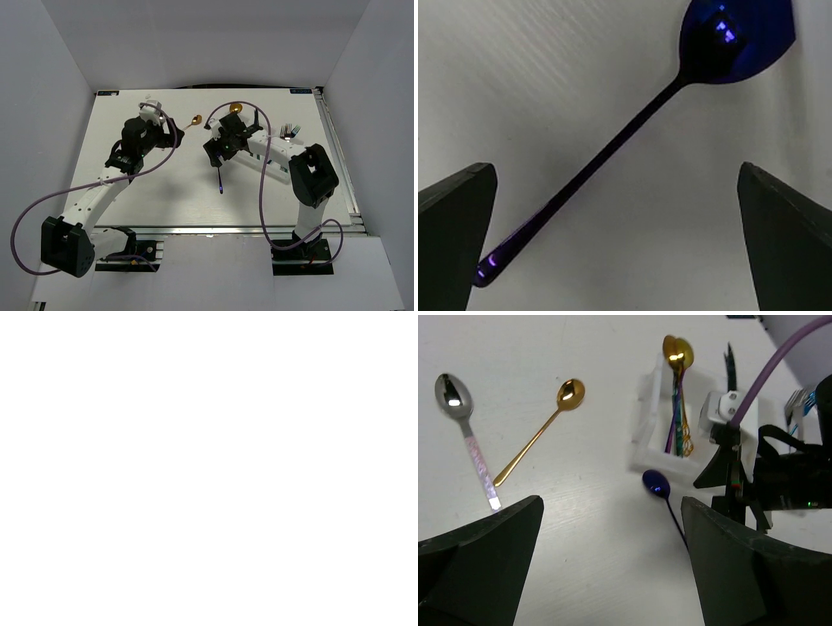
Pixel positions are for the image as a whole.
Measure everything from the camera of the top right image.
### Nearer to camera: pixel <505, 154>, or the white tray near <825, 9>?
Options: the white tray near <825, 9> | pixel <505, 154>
the white tray near <825, 9>

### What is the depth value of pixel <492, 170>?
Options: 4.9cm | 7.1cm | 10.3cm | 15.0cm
15.0cm

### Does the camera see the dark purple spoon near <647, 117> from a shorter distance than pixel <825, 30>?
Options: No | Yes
No

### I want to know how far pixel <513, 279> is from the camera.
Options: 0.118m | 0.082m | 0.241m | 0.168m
0.241m

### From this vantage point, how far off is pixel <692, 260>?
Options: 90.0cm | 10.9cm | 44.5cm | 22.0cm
22.0cm

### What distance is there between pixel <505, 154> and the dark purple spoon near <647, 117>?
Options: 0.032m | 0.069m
0.069m

